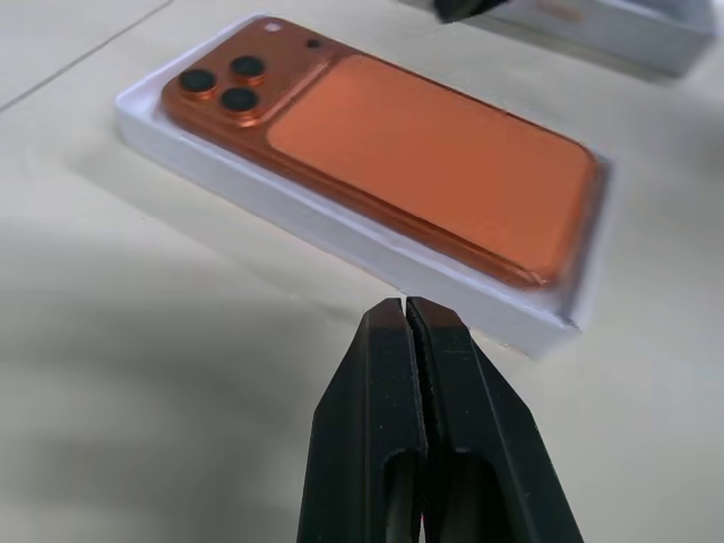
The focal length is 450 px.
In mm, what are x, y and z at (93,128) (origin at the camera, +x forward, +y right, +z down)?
(185, -113, -61)

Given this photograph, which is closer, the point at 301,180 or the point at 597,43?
the point at 301,180

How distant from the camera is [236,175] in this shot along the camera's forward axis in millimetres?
156

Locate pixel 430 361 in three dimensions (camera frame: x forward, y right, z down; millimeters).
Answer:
(69, 11, 14)

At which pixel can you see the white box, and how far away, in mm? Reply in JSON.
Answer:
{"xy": [341, 232], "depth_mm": 151}

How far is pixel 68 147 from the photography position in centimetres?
17.6

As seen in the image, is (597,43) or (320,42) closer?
(320,42)

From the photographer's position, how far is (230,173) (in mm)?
157

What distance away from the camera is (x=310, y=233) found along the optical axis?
0.526ft

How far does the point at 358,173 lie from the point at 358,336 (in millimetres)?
82

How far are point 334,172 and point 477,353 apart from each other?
92 mm

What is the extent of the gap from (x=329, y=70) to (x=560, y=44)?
179 millimetres

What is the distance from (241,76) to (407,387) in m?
0.144

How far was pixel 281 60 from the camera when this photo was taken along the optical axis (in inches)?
7.04

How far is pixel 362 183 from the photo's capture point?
14.5 cm

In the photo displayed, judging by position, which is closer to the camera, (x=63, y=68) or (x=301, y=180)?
(x=301, y=180)

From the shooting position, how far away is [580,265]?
0.469 feet

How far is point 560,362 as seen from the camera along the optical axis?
0.508ft
